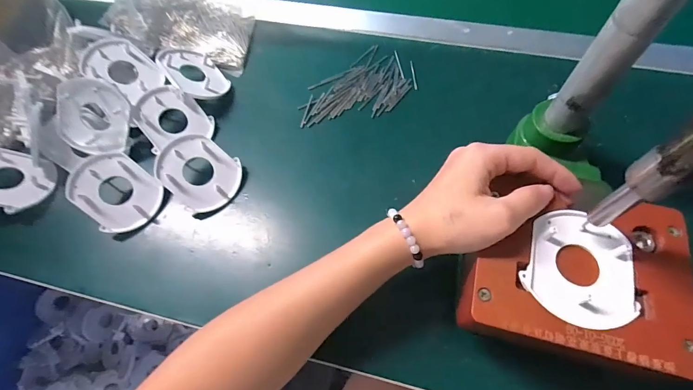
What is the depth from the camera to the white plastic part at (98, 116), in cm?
32.6
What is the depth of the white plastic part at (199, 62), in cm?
36.4
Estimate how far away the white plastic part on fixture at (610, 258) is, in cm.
21.0
